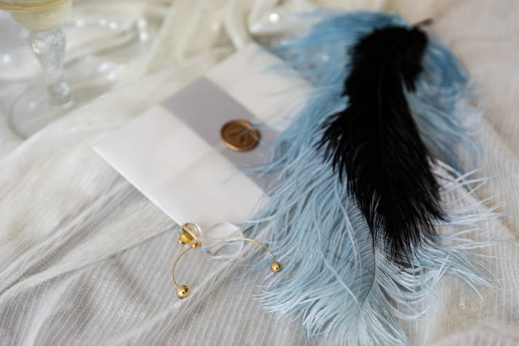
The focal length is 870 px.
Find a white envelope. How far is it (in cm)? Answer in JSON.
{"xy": [196, 145], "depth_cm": 57.9}
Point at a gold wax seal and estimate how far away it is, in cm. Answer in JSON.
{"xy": [239, 135], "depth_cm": 59.1}
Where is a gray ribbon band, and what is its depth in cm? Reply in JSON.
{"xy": [214, 115], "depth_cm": 60.1}
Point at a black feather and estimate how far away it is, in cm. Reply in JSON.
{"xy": [386, 140], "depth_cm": 58.1}
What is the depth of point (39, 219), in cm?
54.2
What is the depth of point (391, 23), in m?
0.692
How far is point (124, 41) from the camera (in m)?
0.682
